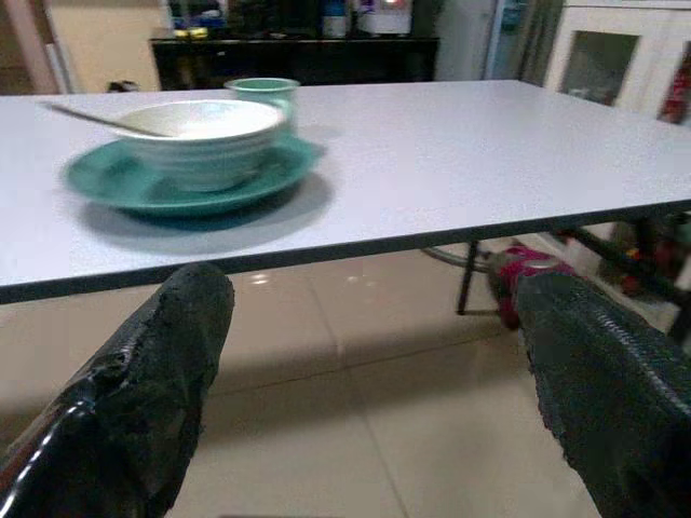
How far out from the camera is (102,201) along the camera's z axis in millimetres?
332

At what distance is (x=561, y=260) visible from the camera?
47.09 inches

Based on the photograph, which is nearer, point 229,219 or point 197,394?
point 197,394

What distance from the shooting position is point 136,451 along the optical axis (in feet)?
0.205

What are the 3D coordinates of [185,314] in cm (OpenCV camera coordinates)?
(-2.8, 1.0, 7.7)

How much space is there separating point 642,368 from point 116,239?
34.8cm

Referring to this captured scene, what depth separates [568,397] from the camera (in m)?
0.079

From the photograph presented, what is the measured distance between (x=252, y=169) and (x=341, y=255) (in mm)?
124

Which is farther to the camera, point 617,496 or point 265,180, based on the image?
point 265,180

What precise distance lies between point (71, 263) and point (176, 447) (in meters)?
0.287

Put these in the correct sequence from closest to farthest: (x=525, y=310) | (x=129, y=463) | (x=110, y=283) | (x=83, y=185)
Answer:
(x=129, y=463)
(x=525, y=310)
(x=110, y=283)
(x=83, y=185)

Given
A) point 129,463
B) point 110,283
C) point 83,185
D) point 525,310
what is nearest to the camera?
point 129,463

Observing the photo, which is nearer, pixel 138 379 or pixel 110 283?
pixel 138 379

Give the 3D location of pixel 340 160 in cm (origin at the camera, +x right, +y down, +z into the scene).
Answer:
(-0.3, -10.6, 49.2)

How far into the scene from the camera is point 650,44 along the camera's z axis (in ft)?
3.328

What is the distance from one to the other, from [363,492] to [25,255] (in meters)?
0.717

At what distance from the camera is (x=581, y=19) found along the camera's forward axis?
1.181 meters

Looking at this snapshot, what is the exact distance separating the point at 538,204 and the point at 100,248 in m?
0.363

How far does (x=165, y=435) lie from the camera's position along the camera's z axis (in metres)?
0.067

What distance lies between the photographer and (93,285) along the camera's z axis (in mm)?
296

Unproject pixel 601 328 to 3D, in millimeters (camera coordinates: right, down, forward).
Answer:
(42, 12, 71)

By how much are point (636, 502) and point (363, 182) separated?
384 millimetres

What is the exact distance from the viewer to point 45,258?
1.023 feet
